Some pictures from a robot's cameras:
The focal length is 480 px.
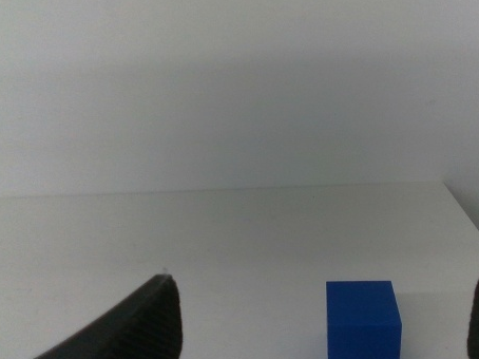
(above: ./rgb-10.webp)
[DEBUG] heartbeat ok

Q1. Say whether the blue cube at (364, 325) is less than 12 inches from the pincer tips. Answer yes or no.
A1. yes

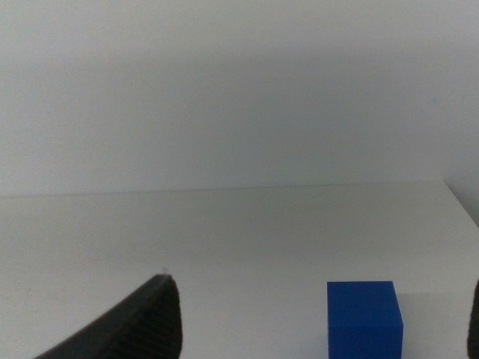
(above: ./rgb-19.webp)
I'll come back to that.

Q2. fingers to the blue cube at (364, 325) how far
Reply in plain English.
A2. It's 8.2 inches.

